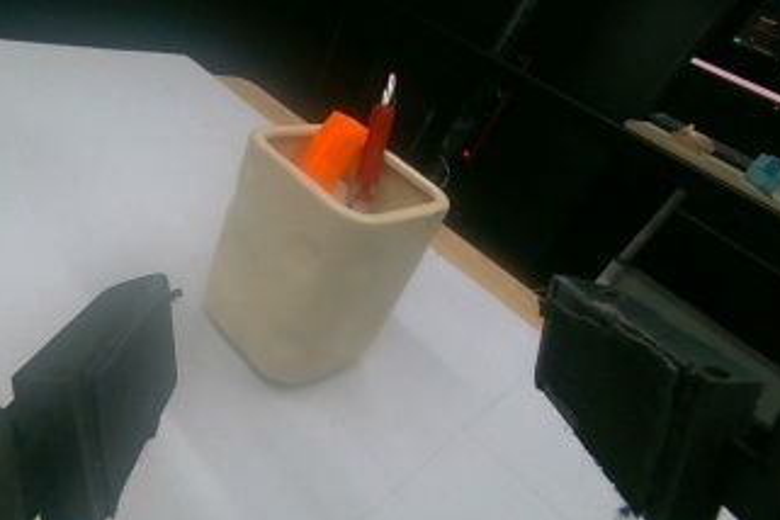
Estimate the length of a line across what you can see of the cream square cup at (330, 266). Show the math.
Real span ≈ 9.2 cm
Endpoints: (225, 229), (401, 291)
Span in pixels = √((401 − 225)² + (291 − 229)²) = 187 px
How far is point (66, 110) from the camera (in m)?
0.420
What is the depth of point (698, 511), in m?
0.071
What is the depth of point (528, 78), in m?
1.025
